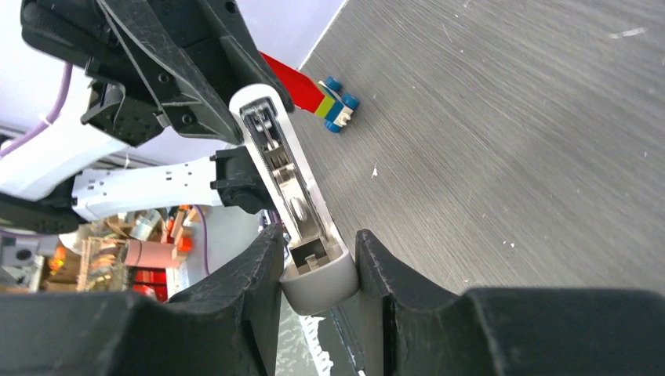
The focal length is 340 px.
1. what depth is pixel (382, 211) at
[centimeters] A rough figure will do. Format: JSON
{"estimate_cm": 45}
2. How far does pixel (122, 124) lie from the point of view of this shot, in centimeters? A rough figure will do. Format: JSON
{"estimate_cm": 33}
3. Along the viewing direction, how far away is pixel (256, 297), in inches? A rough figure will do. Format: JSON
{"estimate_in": 3}
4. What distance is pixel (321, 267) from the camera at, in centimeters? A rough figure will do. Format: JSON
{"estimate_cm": 12}
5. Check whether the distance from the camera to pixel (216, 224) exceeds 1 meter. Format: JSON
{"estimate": false}
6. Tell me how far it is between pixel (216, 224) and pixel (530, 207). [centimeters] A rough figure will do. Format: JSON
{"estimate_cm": 67}
